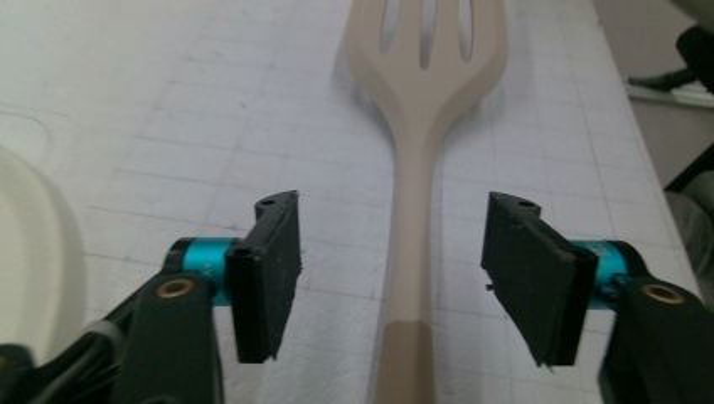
The distance from the camera to the spot at (191, 34) is 8.4 inches.
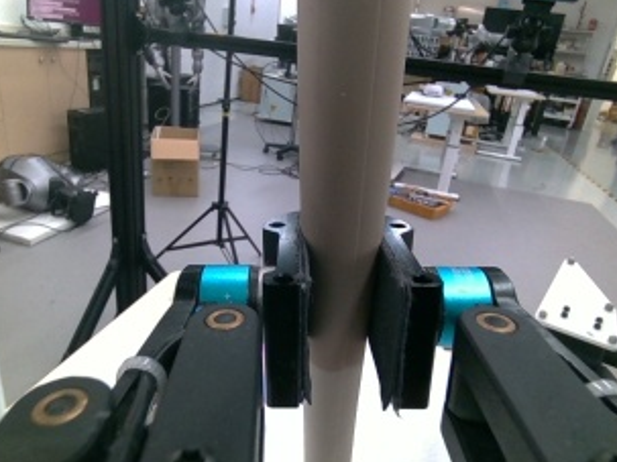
The distance from the camera to the spot at (483, 391) is 2.5 inches.
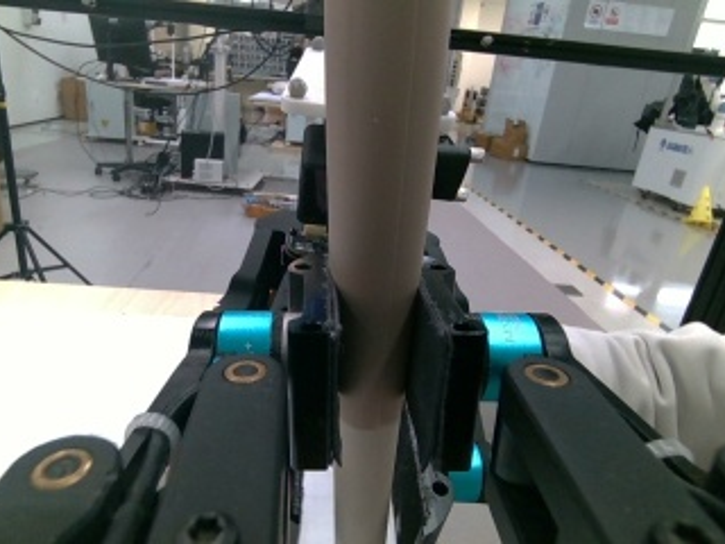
The distance from the camera to the spot at (474, 236) is 124.8 inches.
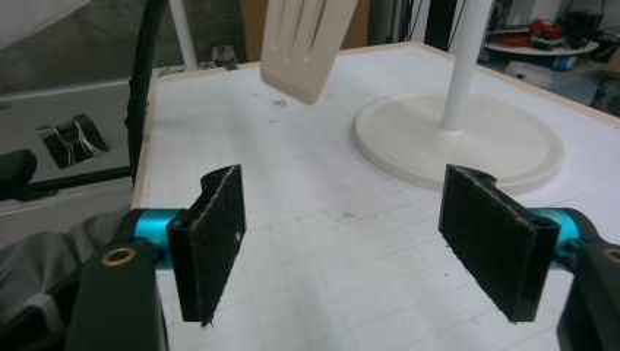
The distance from the camera to the spot at (437, 211) is 10.1 inches.
